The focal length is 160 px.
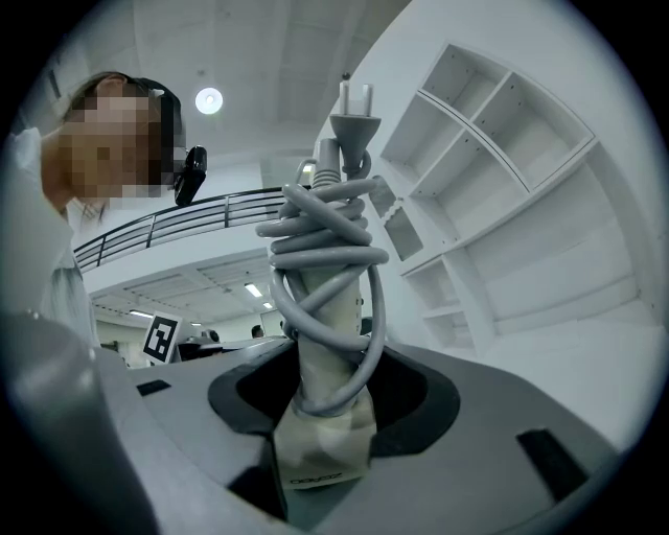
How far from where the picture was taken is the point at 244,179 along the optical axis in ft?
8.747

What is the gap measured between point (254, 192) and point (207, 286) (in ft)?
6.547

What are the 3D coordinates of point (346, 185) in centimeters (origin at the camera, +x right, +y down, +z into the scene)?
(0.5, -3.9, 7.3)

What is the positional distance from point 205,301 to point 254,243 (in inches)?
99.18

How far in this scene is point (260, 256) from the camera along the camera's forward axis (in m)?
2.299

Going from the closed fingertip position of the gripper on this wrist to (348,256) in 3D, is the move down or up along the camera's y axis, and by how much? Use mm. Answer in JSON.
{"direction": "up", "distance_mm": 57}

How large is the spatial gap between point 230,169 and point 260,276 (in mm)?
2345

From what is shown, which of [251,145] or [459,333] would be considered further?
[251,145]

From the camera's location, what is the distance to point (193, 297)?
9.016 ft

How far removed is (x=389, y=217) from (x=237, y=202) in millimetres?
2461

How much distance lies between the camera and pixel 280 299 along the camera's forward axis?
0.069 metres

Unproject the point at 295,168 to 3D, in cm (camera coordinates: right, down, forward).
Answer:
(-93.5, -223.5, 329.3)

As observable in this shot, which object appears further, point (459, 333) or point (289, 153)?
point (289, 153)

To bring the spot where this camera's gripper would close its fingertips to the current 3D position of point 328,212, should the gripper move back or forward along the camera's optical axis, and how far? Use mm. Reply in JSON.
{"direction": "back", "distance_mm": 39}

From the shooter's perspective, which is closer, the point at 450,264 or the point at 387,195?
the point at 450,264

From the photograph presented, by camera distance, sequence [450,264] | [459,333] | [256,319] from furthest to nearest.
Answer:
[256,319]
[459,333]
[450,264]

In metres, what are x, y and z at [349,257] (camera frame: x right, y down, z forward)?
(0.006, -0.003, 0.069)

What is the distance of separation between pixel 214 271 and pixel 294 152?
2906 mm

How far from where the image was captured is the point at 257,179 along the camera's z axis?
276.0 cm

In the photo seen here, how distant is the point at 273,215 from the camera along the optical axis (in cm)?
248.7

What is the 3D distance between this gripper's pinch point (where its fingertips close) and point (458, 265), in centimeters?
76.2

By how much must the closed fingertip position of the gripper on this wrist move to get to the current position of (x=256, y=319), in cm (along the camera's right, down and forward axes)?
(-240.6, 161.6, 430.3)

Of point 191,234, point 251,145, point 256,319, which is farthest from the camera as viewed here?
point 256,319

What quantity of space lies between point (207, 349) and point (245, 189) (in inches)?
129.52

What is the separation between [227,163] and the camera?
2.585 metres

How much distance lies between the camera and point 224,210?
2.147 metres

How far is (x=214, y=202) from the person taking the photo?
2.148 metres
